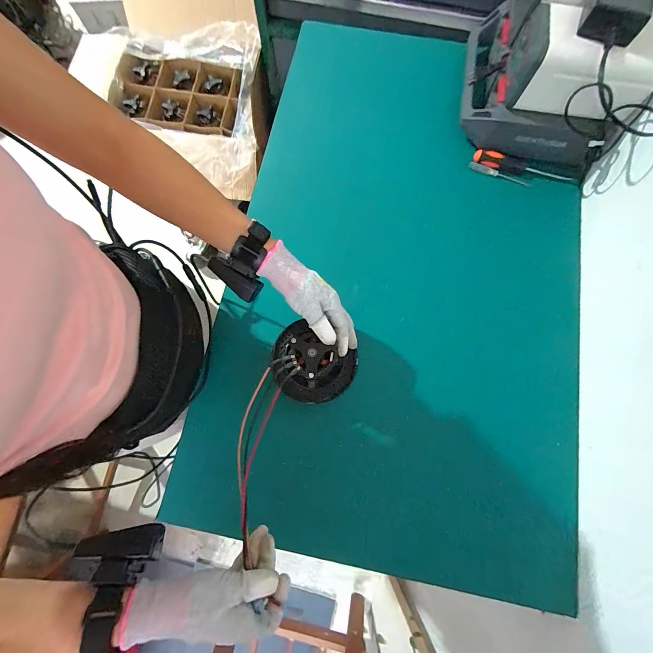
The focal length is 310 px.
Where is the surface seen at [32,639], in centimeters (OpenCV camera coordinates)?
(-23.2, 24.7, 24.2)

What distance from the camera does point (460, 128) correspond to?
0.577 meters

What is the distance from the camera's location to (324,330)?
0.387 metres

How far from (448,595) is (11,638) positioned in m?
1.022

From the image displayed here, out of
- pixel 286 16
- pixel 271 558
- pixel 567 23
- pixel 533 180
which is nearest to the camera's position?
pixel 271 558

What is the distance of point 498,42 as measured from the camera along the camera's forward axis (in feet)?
1.916

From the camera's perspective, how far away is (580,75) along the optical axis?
0.449 m

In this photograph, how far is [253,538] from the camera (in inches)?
13.84

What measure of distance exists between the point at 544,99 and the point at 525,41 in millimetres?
107

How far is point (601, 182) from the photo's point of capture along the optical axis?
53.8cm

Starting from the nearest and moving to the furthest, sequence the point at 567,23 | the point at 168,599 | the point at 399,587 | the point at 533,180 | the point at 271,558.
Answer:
1. the point at 168,599
2. the point at 271,558
3. the point at 567,23
4. the point at 533,180
5. the point at 399,587

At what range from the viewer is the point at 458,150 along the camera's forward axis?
0.595 m

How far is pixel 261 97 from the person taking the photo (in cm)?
92.3

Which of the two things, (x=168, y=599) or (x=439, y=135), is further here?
(x=439, y=135)

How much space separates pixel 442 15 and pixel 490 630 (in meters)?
1.467

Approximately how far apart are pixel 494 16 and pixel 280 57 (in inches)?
19.87

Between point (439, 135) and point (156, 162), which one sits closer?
point (156, 162)

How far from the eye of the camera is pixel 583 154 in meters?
0.520

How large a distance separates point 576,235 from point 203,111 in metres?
1.169

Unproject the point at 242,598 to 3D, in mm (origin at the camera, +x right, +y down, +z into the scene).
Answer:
(-81, 261, 294)

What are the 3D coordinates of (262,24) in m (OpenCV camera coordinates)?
(-0.158, -0.747, 0.760)

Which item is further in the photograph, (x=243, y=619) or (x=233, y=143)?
(x=233, y=143)

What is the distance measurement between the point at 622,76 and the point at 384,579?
1406 mm
